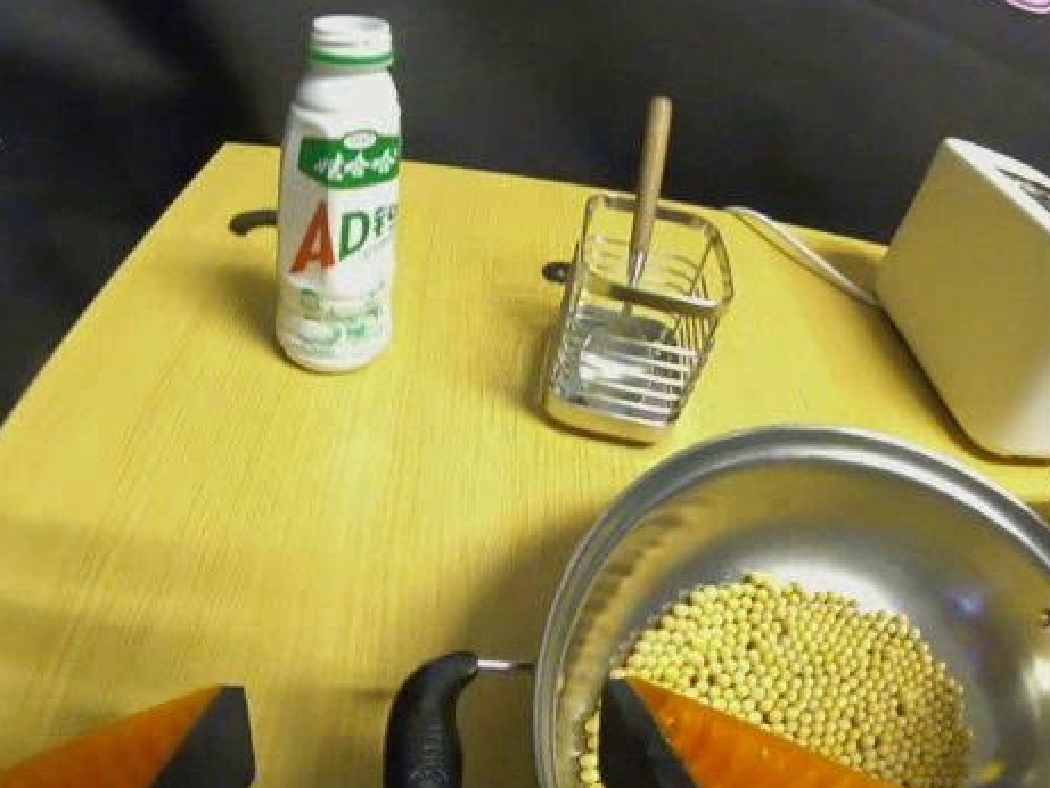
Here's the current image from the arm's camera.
the bottle est. width - 5.3 cm
which nearer the bottle vs the white box - The bottle
closer one (the black handle, the pot) - The black handle
